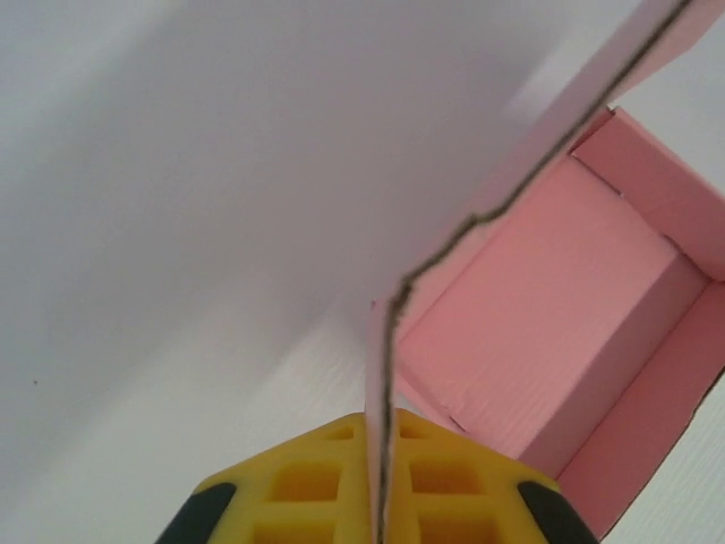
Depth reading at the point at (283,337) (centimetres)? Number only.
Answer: 20.3
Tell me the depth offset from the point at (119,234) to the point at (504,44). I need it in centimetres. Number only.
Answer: 3.3
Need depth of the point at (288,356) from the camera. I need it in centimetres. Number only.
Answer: 20.3
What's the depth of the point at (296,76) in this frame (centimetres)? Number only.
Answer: 21.5
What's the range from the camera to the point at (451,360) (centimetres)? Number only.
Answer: 20.5
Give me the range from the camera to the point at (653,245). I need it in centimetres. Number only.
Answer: 22.0
